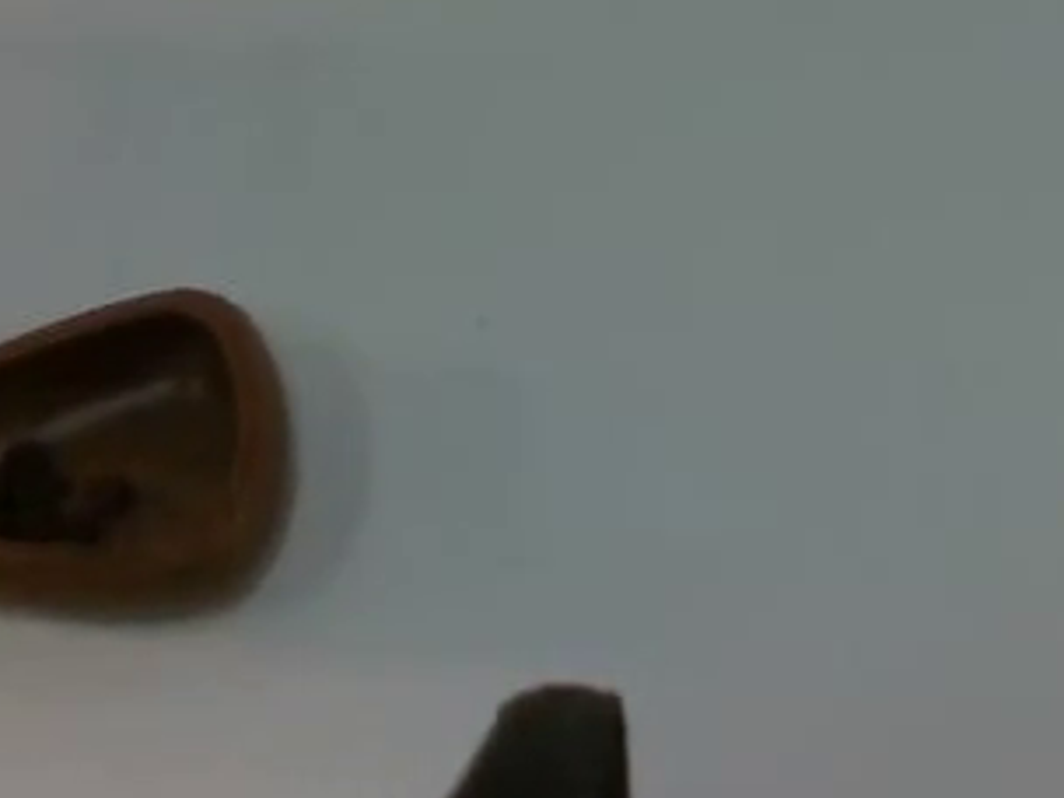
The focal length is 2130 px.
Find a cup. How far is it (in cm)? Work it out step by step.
Location: (64, 449)
Edges: (56, 323), (56, 610)
Size in the image = 610 − 323 = 287 px
Physical size ≈ 6.2 cm
Distance = focal length × physical size / size in the image = 2130 × 6.2 / 287 = 46.0 cm
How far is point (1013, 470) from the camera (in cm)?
45.9
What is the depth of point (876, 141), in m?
0.523
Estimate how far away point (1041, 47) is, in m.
0.542
